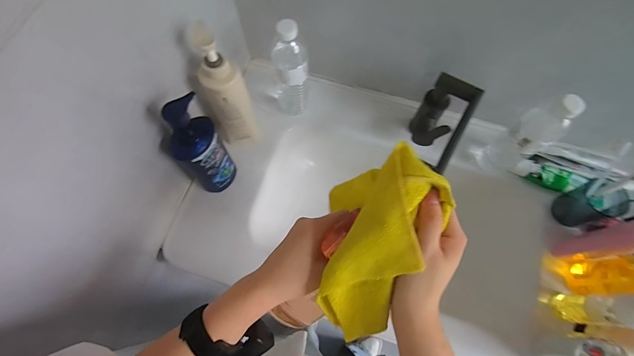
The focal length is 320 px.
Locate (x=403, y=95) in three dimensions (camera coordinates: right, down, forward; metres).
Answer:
(0.184, -0.176, 0.687)

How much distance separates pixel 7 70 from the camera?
0.885 feet

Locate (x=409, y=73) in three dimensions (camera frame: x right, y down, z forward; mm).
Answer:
(190, -216, 666)

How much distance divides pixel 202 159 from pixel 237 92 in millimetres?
122

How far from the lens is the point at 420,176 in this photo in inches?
11.43

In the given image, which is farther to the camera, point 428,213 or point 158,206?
point 158,206

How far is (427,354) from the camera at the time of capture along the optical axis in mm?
281

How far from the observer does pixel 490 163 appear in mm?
647

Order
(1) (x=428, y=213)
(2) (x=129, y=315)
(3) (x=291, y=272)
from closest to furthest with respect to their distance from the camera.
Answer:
1. (1) (x=428, y=213)
2. (3) (x=291, y=272)
3. (2) (x=129, y=315)

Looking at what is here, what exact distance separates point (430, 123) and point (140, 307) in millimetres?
620

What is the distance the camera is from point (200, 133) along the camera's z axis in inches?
18.99

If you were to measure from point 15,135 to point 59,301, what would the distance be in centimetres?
23.0

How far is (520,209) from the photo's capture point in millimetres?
634

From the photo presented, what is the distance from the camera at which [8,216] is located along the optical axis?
0.303m

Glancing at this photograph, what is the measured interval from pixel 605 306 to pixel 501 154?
28.6 cm

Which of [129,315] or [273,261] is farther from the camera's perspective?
[129,315]

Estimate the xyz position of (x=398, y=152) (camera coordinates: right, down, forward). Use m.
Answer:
(0.077, -0.024, 0.304)

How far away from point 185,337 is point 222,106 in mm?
351

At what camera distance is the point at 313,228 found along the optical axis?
13.04 inches

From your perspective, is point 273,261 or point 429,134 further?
point 429,134

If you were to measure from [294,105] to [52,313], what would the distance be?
1.656ft

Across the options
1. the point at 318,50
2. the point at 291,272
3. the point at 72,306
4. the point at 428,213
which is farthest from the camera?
the point at 318,50

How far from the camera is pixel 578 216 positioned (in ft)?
1.916
